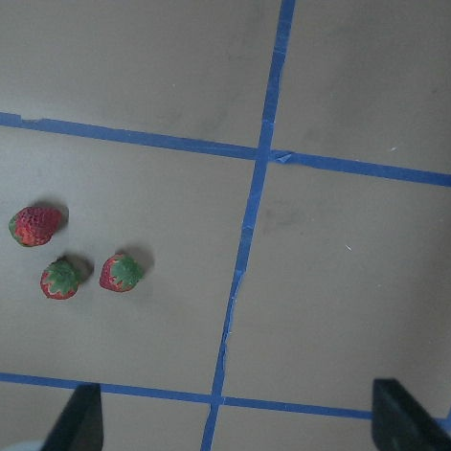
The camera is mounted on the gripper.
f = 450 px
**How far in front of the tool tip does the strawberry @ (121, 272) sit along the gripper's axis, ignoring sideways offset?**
roughly 7.5 inches

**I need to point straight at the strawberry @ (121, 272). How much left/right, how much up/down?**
left 3.0 inches, up 0.2 inches

